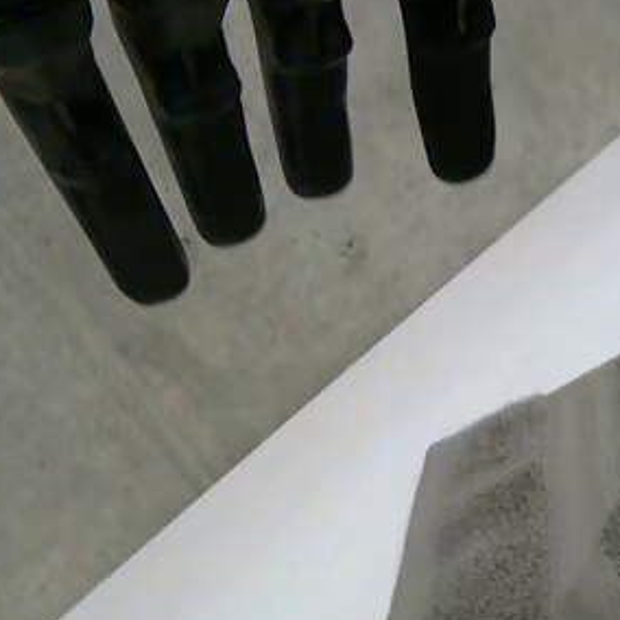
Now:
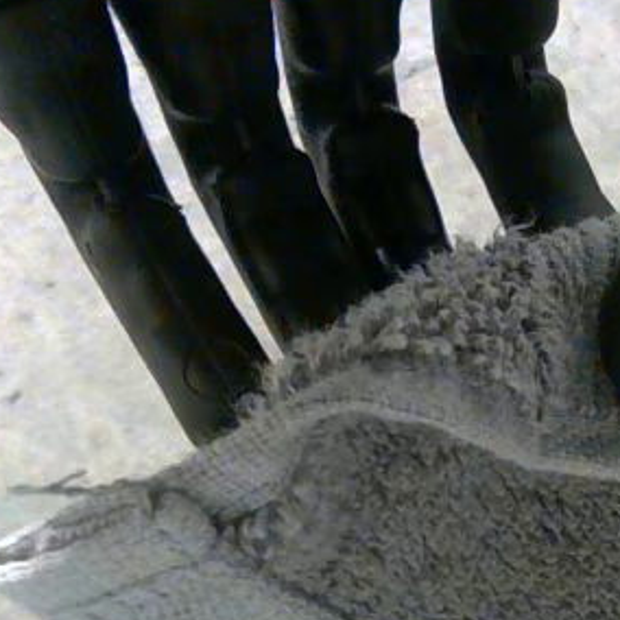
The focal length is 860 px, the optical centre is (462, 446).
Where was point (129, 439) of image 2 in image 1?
out of view
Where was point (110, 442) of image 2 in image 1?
out of view
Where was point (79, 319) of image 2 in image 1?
out of view
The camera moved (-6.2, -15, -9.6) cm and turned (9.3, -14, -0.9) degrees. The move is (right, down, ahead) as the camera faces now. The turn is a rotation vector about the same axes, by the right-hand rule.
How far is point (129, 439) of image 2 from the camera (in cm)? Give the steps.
In image 1: out of view, so can't triangulate
Depth ≈ 66.1 cm
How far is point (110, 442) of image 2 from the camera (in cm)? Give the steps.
In image 1: out of view, so can't triangulate
Depth ≈ 65.6 cm
